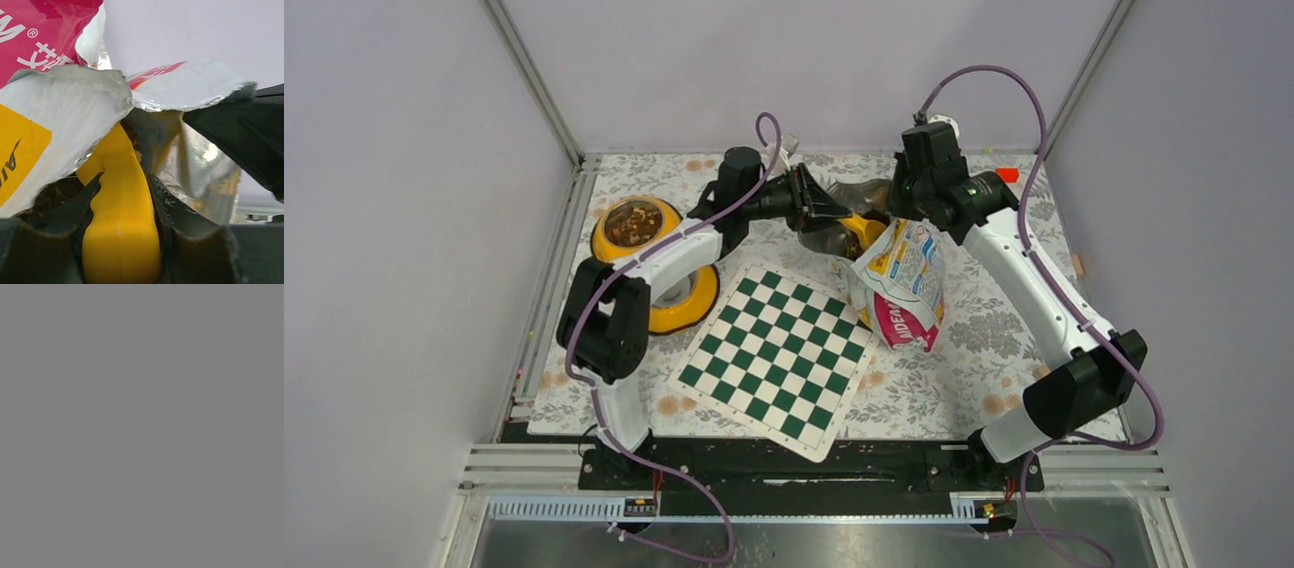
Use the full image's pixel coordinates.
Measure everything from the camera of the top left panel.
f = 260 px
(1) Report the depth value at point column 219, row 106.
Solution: 16.7 centimeters
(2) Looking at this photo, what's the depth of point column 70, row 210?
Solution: 8.5 centimeters
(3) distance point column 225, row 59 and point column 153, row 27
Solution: 19.0 centimeters
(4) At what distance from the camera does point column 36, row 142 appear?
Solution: 10.8 centimeters
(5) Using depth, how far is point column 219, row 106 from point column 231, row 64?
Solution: 51.3 centimeters
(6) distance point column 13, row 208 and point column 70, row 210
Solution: 3.1 centimeters
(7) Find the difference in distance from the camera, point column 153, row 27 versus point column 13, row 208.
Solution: 51.6 centimeters
